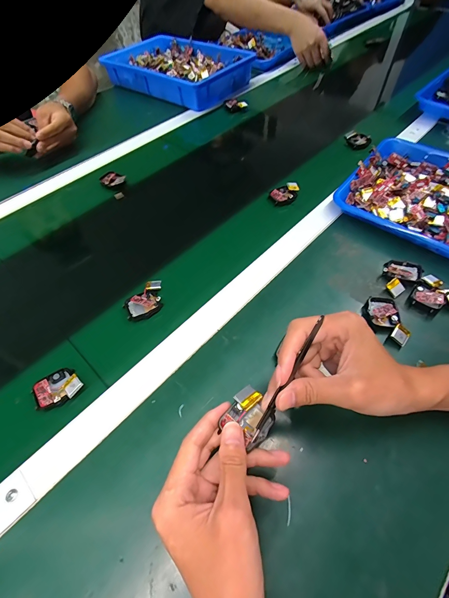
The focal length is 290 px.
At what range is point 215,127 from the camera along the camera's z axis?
744 mm

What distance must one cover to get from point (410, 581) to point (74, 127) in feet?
2.750

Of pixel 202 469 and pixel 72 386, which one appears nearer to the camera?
pixel 202 469

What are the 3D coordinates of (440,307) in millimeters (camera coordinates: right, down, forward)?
(275, 11, 369)

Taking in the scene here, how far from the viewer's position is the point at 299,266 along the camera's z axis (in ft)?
1.399

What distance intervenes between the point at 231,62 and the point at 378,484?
954 millimetres

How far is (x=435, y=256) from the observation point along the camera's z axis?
42.4cm

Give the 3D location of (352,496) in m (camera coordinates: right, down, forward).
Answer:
(0.121, 0.187, 0.274)

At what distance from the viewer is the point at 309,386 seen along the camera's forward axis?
237mm

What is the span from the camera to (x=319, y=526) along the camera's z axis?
26.2cm

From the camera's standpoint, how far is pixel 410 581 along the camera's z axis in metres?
0.236

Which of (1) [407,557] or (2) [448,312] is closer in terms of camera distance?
(1) [407,557]

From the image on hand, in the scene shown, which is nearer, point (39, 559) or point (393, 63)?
point (39, 559)

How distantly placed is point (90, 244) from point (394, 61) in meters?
1.608

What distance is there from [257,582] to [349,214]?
0.463 meters

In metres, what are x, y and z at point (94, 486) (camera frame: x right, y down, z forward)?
(-0.125, 0.180, 0.279)

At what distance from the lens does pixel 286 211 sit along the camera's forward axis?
50.1cm

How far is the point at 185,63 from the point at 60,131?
0.455 m

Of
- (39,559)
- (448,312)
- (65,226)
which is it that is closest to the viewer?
(39,559)

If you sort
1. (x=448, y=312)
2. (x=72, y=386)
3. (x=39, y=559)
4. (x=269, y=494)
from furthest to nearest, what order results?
(x=448, y=312), (x=72, y=386), (x=39, y=559), (x=269, y=494)

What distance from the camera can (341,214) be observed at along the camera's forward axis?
480 mm

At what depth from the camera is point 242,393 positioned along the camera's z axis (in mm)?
256

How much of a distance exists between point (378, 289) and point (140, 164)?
559mm
